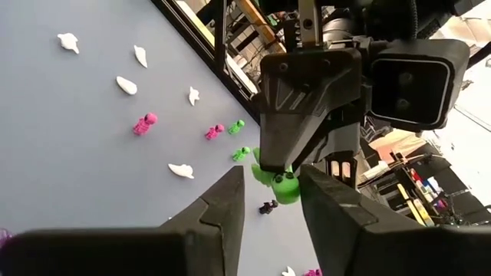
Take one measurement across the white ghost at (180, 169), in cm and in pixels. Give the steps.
Actual size: about 3.2 cm
Edges: (169, 167), (193, 172)
Apparent size = sqrt((193 - 169)^2 + (172 - 167)^2) = 25 px
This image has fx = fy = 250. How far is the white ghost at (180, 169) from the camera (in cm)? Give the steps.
Depth = focal length * actual size / apparent size = 250 * 3.2 / 25 = 32.0 cm
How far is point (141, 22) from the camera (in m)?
0.464
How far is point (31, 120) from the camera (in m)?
0.221
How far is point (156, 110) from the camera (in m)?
0.359
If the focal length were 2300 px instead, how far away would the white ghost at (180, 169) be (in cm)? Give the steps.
Depth = focal length * actual size / apparent size = 2300 * 3.2 / 25 = 294.4 cm
